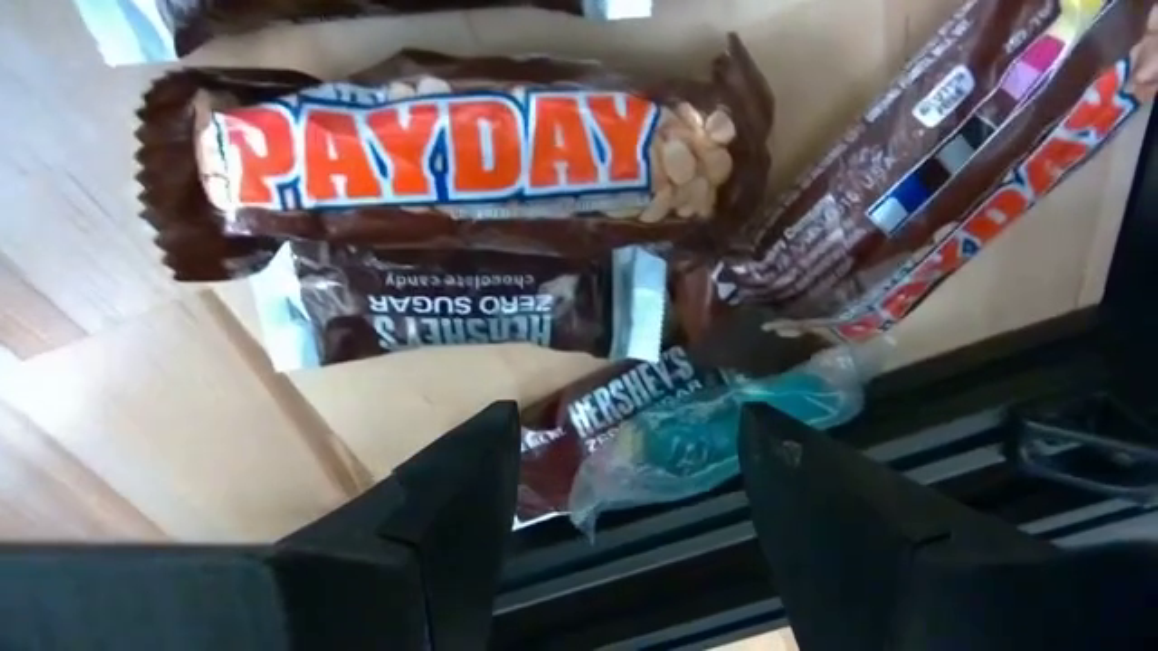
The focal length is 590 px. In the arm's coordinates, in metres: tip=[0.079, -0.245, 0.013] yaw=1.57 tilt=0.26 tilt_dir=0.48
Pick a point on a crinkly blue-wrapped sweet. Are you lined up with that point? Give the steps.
Crinkly blue-wrapped sweet: at (697, 434)
Spot straight below the gripper: (617, 364)
Offset right in the picture ≈ 0.017 m
Offset up in the picture ≈ -0.016 m
Picture right, in the arm's axes = (cos(yaw), sin(yaw)) = (cos(1.57), sin(1.57)) = (0.001, 1.000)
Picture up, in the arm's axes = (-sin(yaw), cos(yaw)) = (-1.000, 0.001)
Move = offset right × picture right + offset up × picture up = 0.017 × (0.001, 1.000) + (-0.016) × (-1.000, 0.001) = (0.016, 0.017) m
Goal = tip + move = (0.079, -0.245) + (0.016, 0.017) = (0.095, -0.228) m
Length of the move = √(0.016² + 0.017²) = 0.023 m
Lined up (within 0.02 m)? 0.023 ≥ 0.02, so no
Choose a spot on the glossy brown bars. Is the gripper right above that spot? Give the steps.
Glossy brown bars: at (453, 154)
Spot straight below the gripper: (617, 364)
Offset right in the picture ≈ -0.027 m
Offset up in the picture ≈ 0.054 m
Picture right, in the arm's axes = (cos(yaw), sin(yaw)) = (cos(1.57), sin(1.57)) = (0.001, 1.000)
Picture up, in the arm's axes = (-sin(yaw), cos(yaw)) = (-1.000, 0.001)
Move = offset right × picture right + offset up × picture up = -0.027 × (0.001, 1.000) + 0.054 × (-1.000, 0.001) = (-0.054, -0.027) m
Goal = tip + move = (0.079, -0.245) + (-0.054, -0.027) = (0.025, -0.272) m
Length of the move = √((-0.054)² + (-0.027)²) = 0.060 m
Lined up (within 0.02 m)? 0.060 ≥ 0.02, so no
